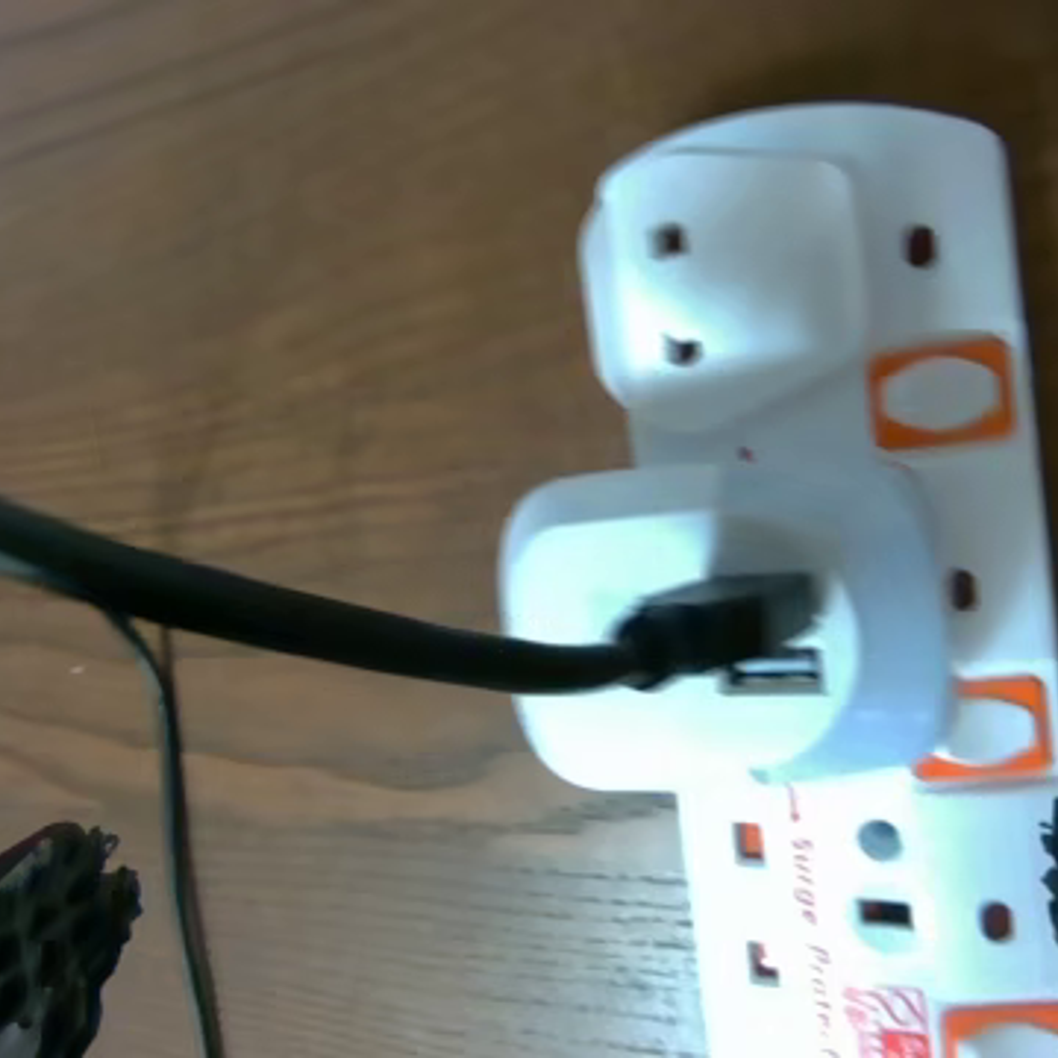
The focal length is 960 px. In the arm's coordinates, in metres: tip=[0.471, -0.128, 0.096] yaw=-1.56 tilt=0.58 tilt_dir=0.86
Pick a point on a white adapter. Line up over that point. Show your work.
White adapter: at (797, 245)
Where the gripper would land: (703, 744)
Error right in the picture ≈ 0.007 m
Error up in the picture ≈ 0.078 m
Picture right, in the arm's axes = (cos(yaw), sin(yaw)) = (cos(-1.56), sin(-1.56)) = (0.011, -1.000)
Picture up, in the arm's axes = (-sin(yaw), cos(yaw)) = (1.000, 0.011)
Move = error right · picture right + error up · picture up = 0.007 · (0.011, -1.000) + 0.078 · (1.000, 0.011) = (0.078, -0.006) m
New position = tip + move = (0.471, -0.128) + (0.078, -0.006) = (0.549, -0.134) m
Distance to move = √(0.078² + (-0.006)²) = 0.078 m
Lined up before moving (within 0.02 m)? 0.078 ≥ 0.02, so no
